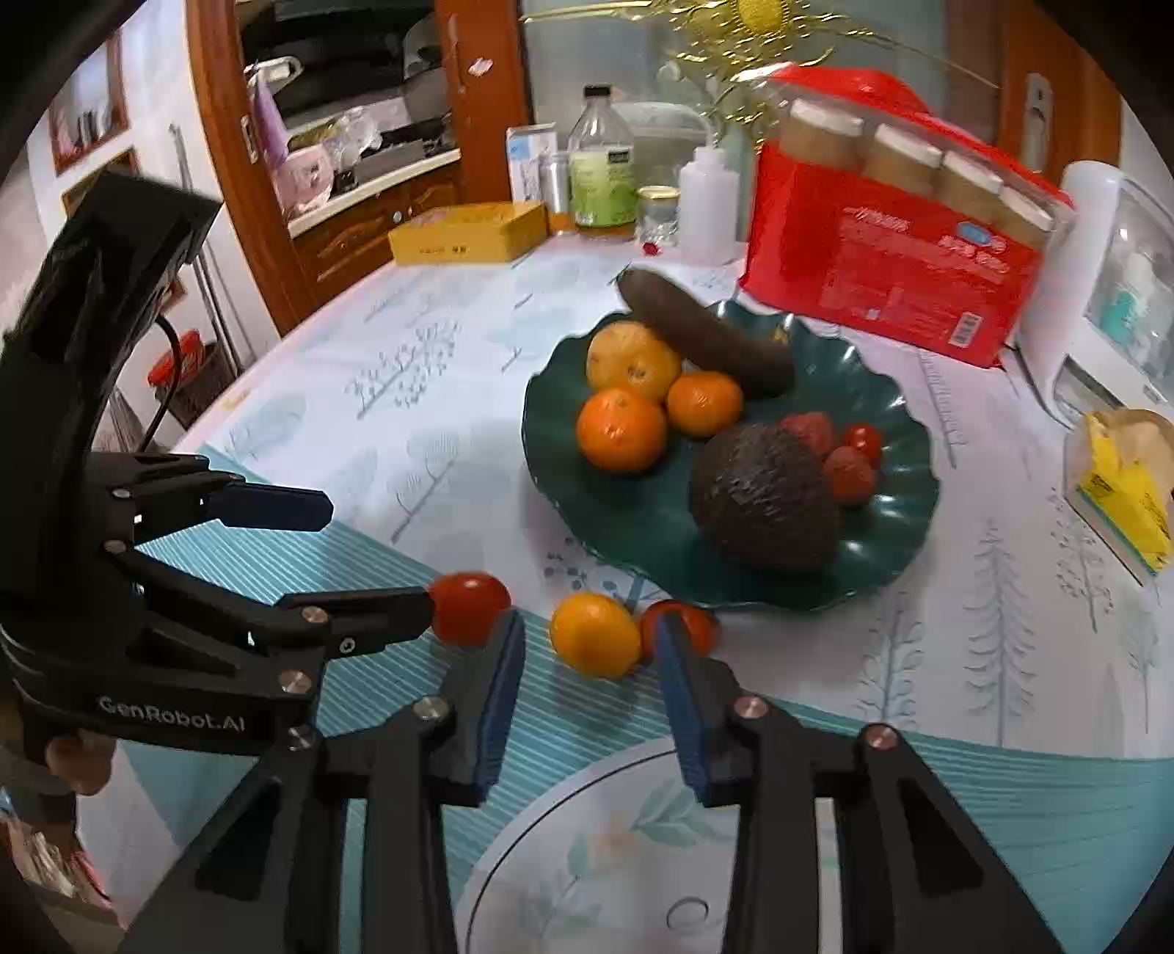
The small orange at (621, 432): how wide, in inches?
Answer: 1.8
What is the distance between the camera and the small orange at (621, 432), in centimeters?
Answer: 21.0
